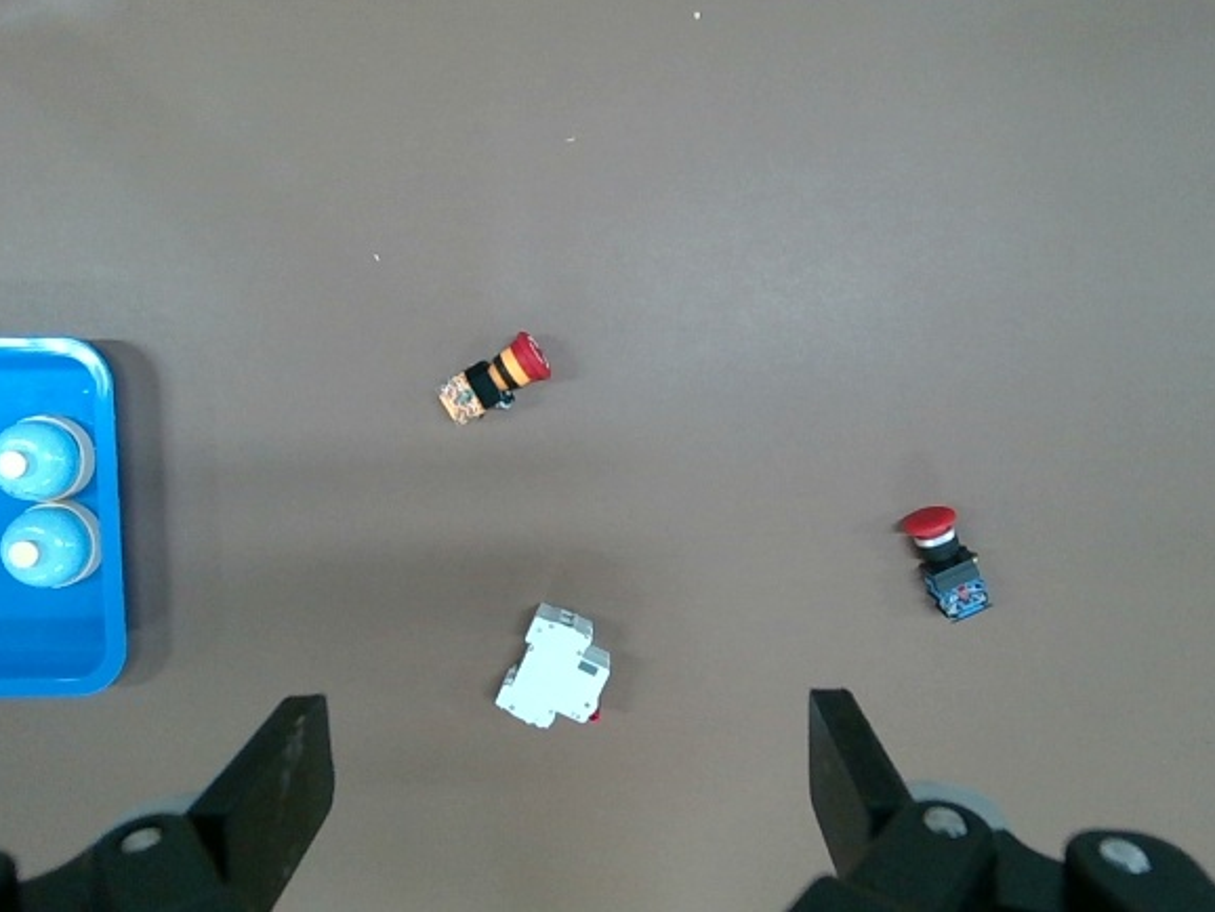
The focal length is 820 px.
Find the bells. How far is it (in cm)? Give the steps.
Position in the image: (45, 459)
Edges: (42, 417), (42, 501)
Size in pixels = 501 − 417 = 84 px
Physical size ≈ 6.1 cm
Distance = focal length × physical size ÷ size in pixels = 820 × 6.1 ÷ 84 = 59.5 cm
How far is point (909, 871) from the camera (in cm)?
9.5
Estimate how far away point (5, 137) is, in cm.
59.6
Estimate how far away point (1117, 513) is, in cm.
60.8
